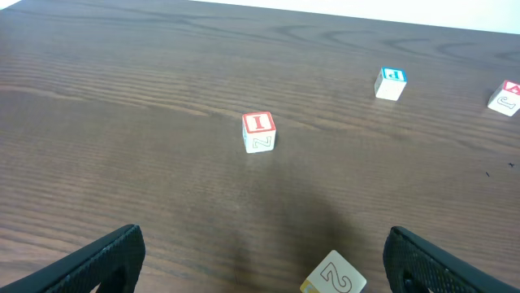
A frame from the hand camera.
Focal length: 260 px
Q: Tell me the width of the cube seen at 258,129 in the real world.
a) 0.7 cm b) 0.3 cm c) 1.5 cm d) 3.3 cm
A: d
